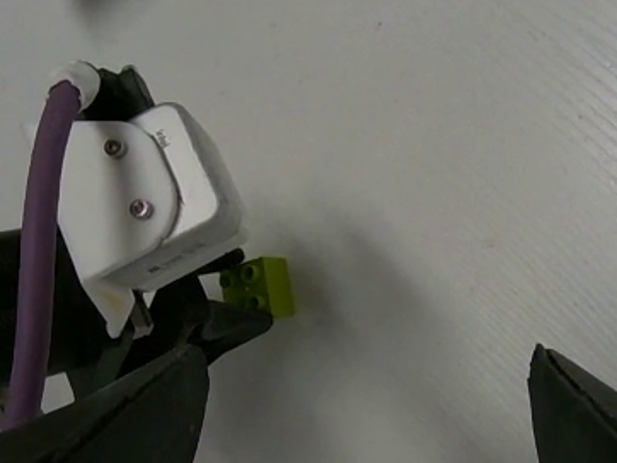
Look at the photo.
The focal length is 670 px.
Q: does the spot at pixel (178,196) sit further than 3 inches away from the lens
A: yes
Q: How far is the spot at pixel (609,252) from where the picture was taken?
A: 10 inches
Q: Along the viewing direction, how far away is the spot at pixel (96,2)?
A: 19 inches
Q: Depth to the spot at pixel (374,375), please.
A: 13 inches
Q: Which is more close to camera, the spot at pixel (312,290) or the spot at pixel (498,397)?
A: the spot at pixel (498,397)
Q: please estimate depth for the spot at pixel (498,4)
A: 12 inches
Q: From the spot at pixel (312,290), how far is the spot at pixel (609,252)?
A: 6 inches
